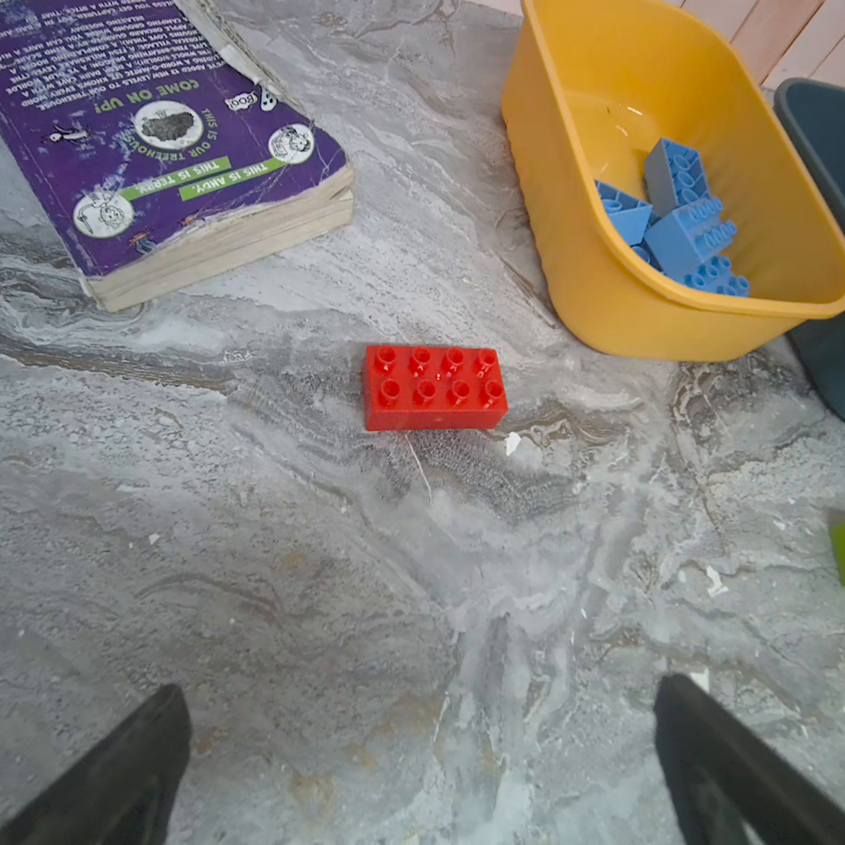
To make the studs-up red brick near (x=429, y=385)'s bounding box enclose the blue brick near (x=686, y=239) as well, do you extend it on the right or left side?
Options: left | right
right
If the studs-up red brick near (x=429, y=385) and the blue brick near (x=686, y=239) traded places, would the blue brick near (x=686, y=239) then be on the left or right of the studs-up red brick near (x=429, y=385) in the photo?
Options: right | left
left
